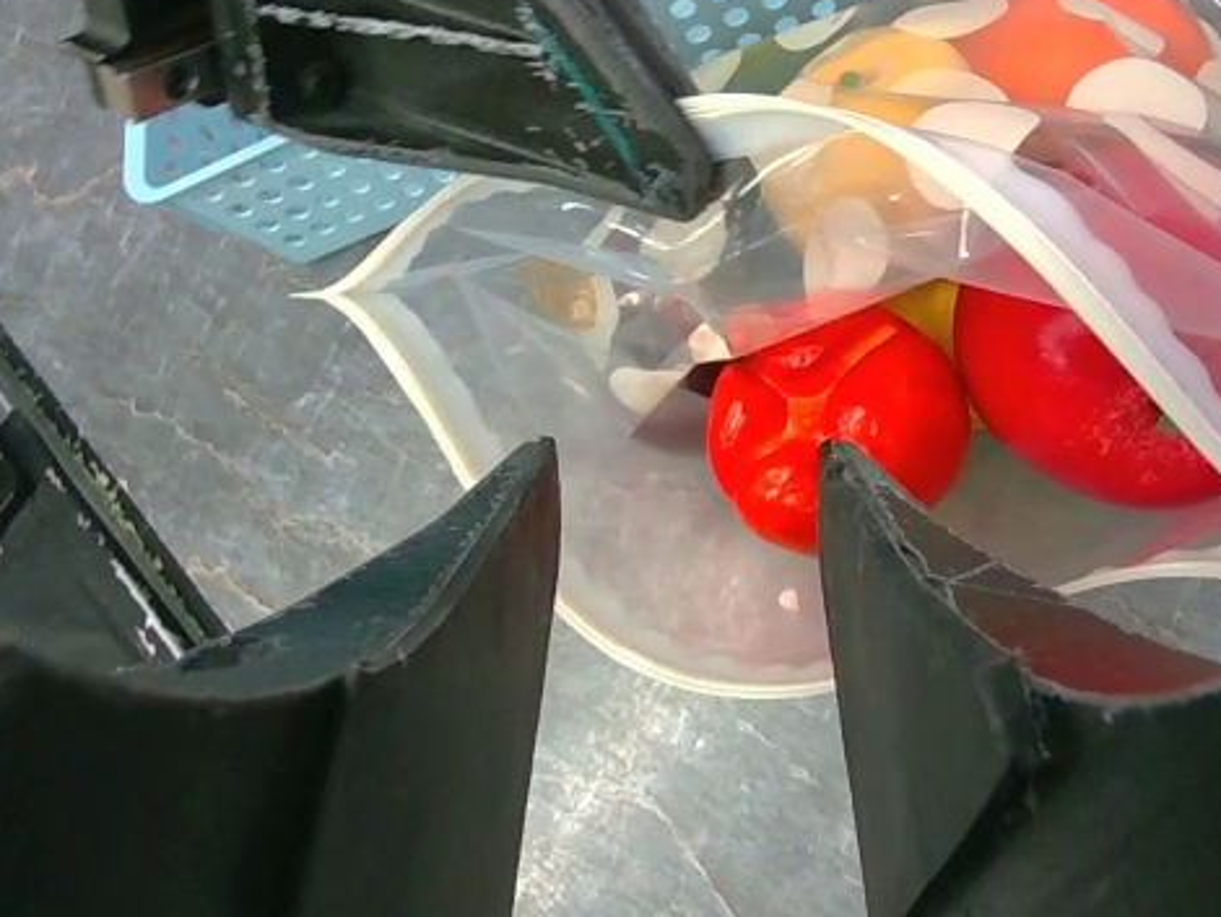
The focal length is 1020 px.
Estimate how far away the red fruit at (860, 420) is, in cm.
24.9
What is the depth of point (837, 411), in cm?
23.4
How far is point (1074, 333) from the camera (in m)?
0.21
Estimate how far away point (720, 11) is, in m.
0.36
